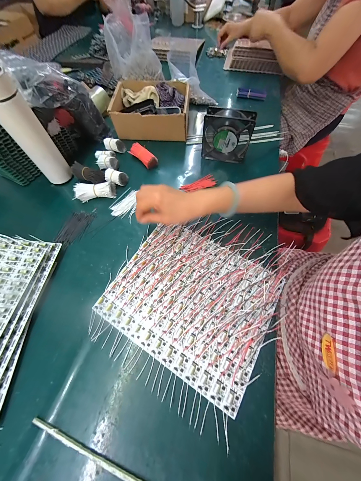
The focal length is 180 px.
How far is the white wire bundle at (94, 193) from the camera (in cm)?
45.2
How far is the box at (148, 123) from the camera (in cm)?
54.7
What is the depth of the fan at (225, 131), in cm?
46.5
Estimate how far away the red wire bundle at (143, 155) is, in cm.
50.6
